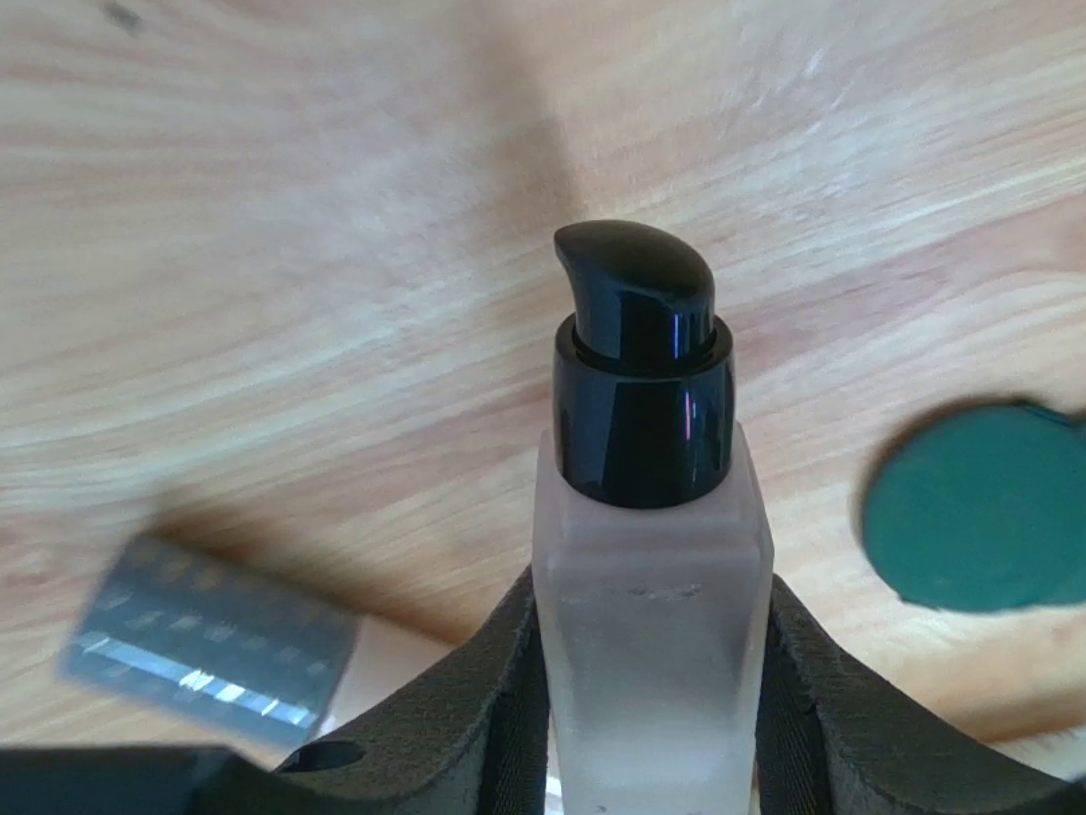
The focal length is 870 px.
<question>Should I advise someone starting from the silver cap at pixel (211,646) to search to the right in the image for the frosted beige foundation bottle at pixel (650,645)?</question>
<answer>Yes</answer>
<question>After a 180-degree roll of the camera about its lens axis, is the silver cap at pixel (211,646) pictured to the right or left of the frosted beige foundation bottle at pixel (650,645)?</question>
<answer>Right</answer>
